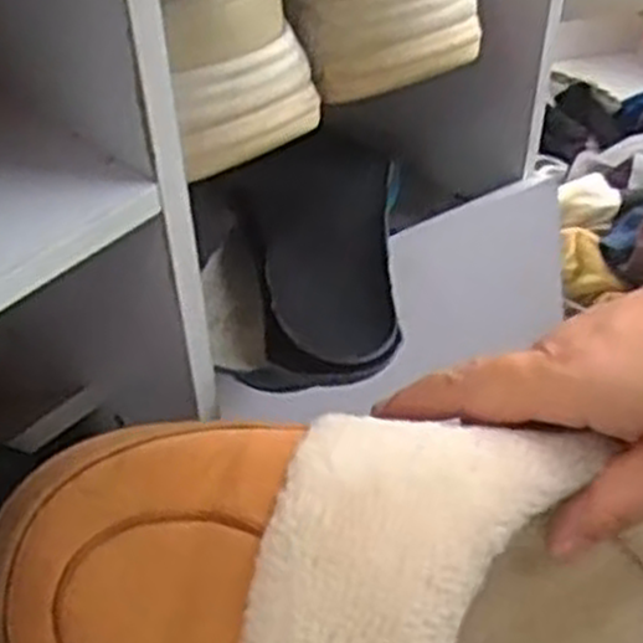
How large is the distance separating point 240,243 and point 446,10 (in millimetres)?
144

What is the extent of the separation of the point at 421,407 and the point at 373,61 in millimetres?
143

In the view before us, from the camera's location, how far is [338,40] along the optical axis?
40.5 cm

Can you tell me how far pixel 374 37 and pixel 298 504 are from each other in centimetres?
19.5

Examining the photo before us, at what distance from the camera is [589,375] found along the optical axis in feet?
1.013

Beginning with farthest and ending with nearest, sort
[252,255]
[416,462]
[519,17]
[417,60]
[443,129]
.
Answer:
1. [443,129]
2. [519,17]
3. [252,255]
4. [417,60]
5. [416,462]

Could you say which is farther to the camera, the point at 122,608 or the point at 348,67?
the point at 348,67

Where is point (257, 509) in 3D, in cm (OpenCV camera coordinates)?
(-2.0, 5.9, 30.6)

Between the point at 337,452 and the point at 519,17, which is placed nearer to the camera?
the point at 337,452

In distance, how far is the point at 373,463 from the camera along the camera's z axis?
0.303 metres

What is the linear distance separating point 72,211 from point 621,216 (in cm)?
40.4

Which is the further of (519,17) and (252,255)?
(519,17)

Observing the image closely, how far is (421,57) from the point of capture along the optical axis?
0.404m

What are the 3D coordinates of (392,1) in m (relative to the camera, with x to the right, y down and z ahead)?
(0.027, -0.122, 0.392)

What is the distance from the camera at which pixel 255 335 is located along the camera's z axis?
45.1 cm

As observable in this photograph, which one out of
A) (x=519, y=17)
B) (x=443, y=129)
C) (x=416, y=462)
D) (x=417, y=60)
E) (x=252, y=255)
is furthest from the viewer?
(x=443, y=129)

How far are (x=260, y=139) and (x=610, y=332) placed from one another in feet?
0.477

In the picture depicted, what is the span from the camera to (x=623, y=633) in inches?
13.50

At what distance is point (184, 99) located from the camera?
35.4 cm

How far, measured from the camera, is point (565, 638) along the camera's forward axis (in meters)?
0.339

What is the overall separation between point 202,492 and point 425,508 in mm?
71

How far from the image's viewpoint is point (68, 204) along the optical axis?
341mm

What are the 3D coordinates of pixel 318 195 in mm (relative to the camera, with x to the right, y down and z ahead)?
(-2, -63, 506)
